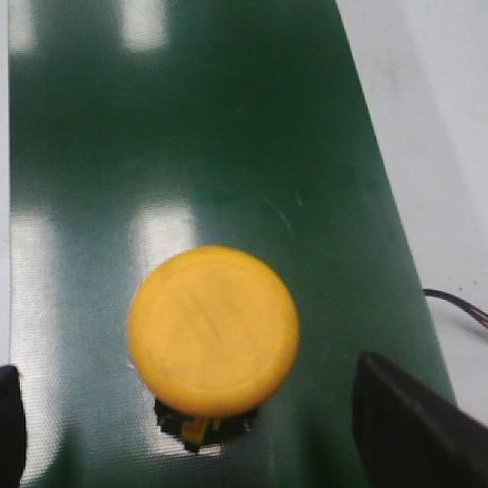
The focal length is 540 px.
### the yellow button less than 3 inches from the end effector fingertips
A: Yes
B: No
A

